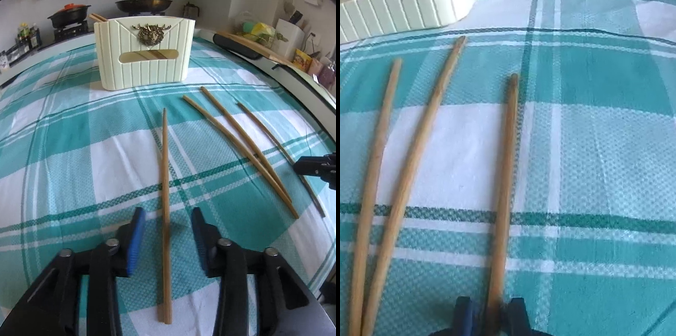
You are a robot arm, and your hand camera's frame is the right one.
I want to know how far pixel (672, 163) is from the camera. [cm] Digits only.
15.7
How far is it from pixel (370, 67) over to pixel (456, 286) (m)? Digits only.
0.203
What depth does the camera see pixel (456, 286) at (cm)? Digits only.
12.8
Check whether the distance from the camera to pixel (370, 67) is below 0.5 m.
yes
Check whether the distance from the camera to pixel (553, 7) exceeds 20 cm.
yes
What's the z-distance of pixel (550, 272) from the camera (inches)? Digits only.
5.1
